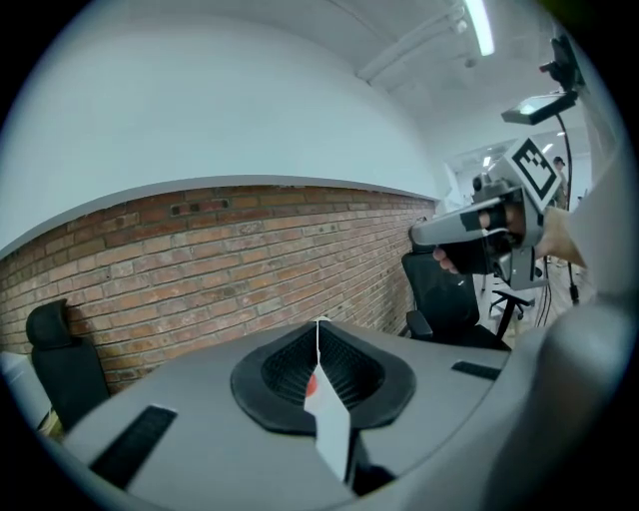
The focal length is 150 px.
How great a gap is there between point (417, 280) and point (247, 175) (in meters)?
1.101

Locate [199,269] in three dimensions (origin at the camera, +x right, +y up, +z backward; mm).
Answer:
(-433, -67, -463)

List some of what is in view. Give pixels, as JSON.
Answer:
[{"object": "apple", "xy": [312, 381]}]

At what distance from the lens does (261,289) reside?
1.937ft

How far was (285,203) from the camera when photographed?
0.671 metres

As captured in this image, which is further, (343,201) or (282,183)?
(343,201)

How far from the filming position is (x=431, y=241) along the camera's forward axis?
0.136 m

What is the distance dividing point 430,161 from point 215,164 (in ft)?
10.634

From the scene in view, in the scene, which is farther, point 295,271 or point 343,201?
point 343,201

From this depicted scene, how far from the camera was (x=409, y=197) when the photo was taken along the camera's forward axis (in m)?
1.526

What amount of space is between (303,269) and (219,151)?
58.6 centimetres

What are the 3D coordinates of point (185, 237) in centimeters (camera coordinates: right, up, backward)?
(-48.0, 5.3, -43.8)

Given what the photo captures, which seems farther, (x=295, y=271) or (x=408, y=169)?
(x=408, y=169)

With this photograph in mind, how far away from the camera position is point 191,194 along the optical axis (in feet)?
1.461

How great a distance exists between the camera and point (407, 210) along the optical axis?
4.761ft

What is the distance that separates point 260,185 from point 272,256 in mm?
321

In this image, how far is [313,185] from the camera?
0.704m

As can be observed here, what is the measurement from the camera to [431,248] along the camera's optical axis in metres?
0.915
